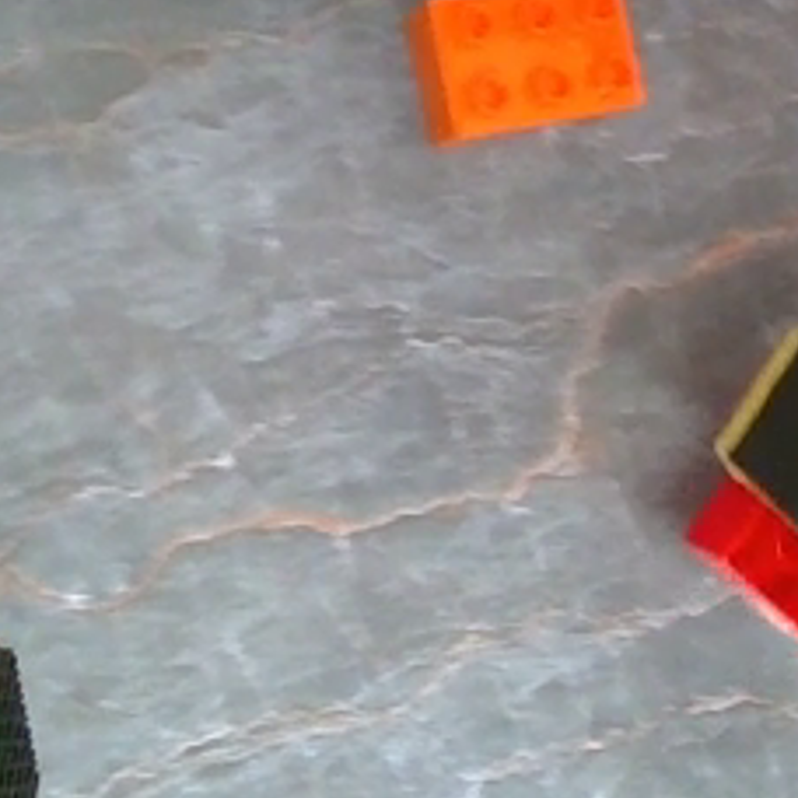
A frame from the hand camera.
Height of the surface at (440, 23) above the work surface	0.018 m
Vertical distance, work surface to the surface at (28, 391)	0.000 m
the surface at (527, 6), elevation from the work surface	0.021 m
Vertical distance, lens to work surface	0.297 m
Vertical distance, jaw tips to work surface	0.209 m
